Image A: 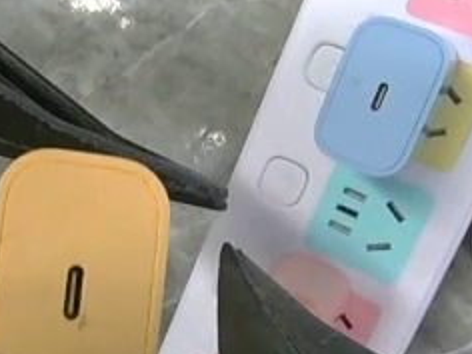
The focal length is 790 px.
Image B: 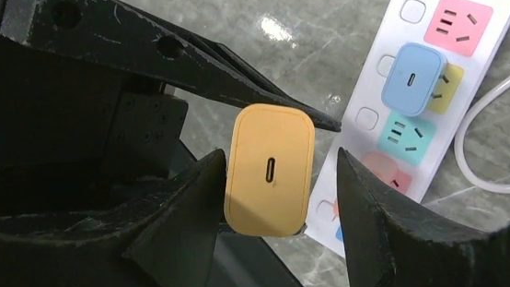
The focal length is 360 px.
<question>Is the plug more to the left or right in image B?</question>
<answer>right</answer>
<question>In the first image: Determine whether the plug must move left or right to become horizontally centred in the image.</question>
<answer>left</answer>
